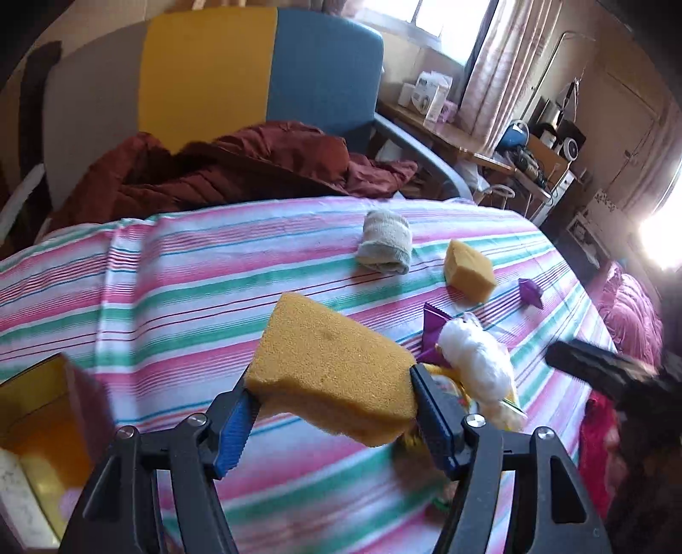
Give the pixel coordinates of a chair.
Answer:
[255, 72]

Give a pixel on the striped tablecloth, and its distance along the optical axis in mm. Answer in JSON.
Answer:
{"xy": [183, 298], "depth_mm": 200}

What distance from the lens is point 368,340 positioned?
0.113m

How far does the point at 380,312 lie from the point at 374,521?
18.4cm

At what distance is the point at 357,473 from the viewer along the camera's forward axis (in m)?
0.155

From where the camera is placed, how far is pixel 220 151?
327mm

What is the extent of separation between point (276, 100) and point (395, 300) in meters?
0.687

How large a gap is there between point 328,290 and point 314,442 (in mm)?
137

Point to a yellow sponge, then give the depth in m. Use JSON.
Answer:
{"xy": [333, 366], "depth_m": 0.099}

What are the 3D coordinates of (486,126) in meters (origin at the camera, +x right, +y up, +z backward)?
(0.795, 0.906, -0.996)

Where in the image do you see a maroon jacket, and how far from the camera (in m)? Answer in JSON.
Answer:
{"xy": [239, 166], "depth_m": 0.339}

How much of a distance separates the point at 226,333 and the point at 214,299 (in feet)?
0.115

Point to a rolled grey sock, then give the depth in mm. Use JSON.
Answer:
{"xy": [385, 249], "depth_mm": 253}

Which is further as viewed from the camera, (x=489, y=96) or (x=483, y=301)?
(x=489, y=96)

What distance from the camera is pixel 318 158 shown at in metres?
0.390

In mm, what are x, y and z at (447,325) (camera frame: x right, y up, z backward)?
(85, -21, -186)

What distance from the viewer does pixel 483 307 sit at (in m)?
0.294

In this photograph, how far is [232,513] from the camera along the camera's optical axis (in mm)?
116

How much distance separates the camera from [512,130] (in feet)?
4.023

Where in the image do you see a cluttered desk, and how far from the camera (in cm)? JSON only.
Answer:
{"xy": [469, 143], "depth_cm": 84.8}

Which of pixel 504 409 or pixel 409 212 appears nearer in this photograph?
pixel 504 409

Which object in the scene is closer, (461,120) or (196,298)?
(196,298)

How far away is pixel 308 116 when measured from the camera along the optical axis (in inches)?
25.61
